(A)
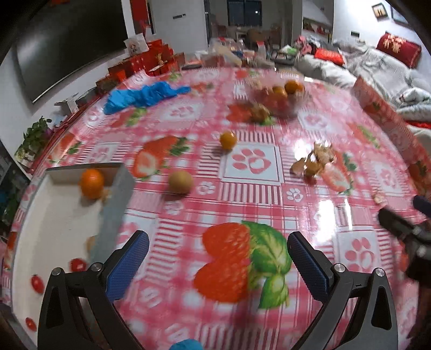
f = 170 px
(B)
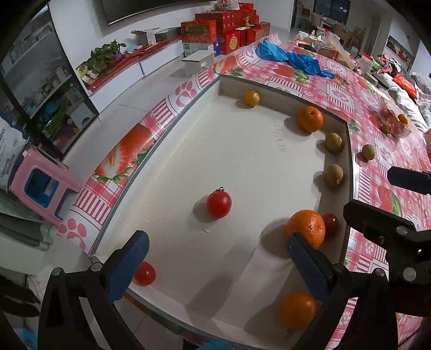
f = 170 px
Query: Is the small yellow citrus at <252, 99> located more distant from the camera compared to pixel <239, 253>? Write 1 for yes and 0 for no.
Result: 1
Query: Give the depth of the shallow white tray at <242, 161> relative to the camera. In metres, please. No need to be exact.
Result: 0.19 metres.
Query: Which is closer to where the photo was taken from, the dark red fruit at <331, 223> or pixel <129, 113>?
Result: The dark red fruit at <331, 223>.
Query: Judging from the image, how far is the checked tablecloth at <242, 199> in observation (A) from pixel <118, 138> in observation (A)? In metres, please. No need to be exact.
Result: 0.25 metres.
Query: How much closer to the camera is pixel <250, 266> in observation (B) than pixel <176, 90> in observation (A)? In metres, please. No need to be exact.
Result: 0.22 metres.
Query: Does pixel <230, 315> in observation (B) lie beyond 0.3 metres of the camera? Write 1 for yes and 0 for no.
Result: 0
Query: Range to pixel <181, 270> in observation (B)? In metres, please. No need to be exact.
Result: 0.14 metres.
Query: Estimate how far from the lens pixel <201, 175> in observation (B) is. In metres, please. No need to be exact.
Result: 0.18 metres.
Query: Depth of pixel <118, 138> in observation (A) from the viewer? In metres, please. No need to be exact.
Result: 0.26 metres.
